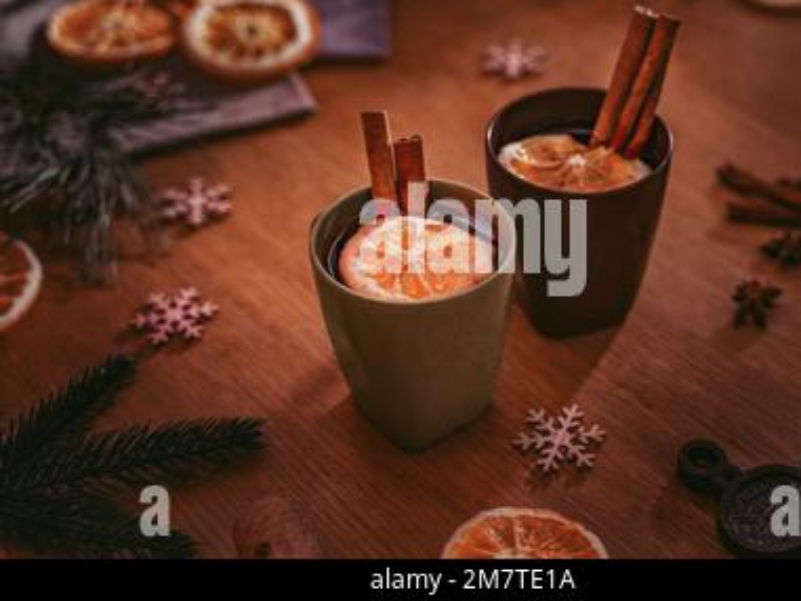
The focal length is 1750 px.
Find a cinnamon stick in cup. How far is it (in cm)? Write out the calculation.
Position in the image: (623, 72)
Endpoints: (593, 146), (648, 9)
Size in the image = √((648 - 593)² + (146 - 9)²) = 148 px
Real size ≈ 5.9 cm
Distance = focal length × real size / size in the image = 1750 × 5.9 / 148 = 69.8 cm
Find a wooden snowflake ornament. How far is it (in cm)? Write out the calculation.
Position in the image: (560, 440)
Endpoints: (516, 438), (602, 442)
Size in the image = √((602 - 516)² + (442 - 438)²) = 86 px
Real size ≈ 3.4 cm
Distance = focal length × real size / size in the image = 1750 × 3.4 / 86 = 69.2 cm
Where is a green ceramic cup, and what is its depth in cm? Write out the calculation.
Position in the image: (415, 337)
Endpoints: (366, 188), (444, 436)
Size in the image = √((444 - 366)² + (436 - 188)²) = 260 px
Real size ≈ 9.8 cm
Distance = focal length × real size / size in the image = 1750 × 9.8 / 260 = 66.0 cm
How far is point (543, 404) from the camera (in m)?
0.71
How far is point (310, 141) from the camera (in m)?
0.85
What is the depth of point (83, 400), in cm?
69.8
